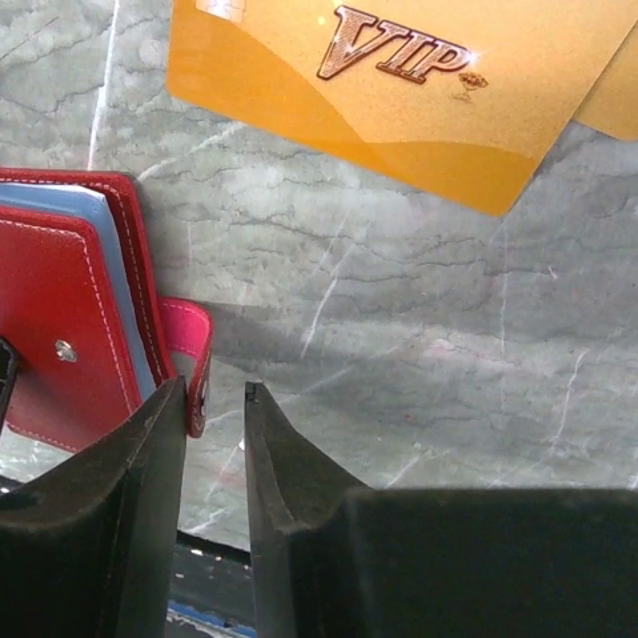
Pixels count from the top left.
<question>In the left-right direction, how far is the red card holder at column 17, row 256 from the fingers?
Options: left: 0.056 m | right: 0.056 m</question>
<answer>left: 0.056 m</answer>
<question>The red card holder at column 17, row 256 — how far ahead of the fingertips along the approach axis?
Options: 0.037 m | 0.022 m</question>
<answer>0.037 m</answer>
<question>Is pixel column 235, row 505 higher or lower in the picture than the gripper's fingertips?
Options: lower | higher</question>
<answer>lower</answer>
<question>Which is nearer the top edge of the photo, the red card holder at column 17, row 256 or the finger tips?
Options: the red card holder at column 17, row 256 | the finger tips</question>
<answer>the red card holder at column 17, row 256</answer>
